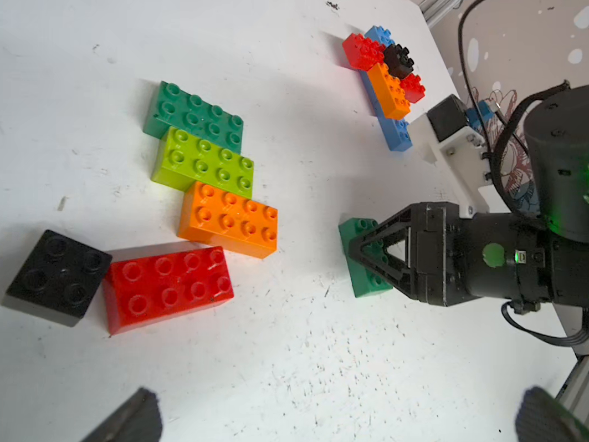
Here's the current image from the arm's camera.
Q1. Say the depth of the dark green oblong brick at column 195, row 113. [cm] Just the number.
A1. 26.7

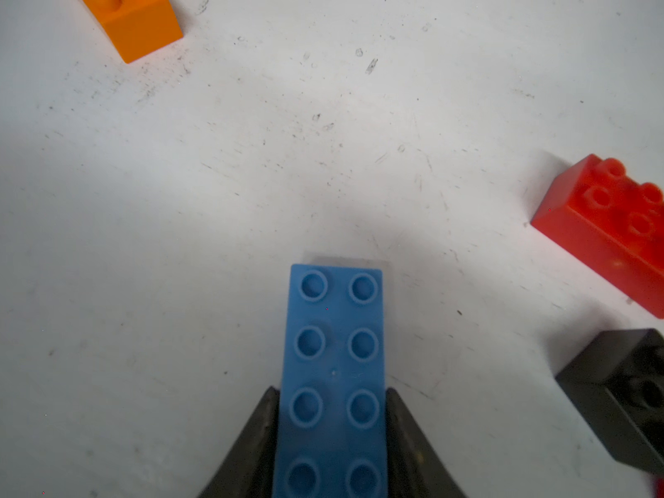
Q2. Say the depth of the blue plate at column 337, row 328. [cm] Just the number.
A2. 8.7

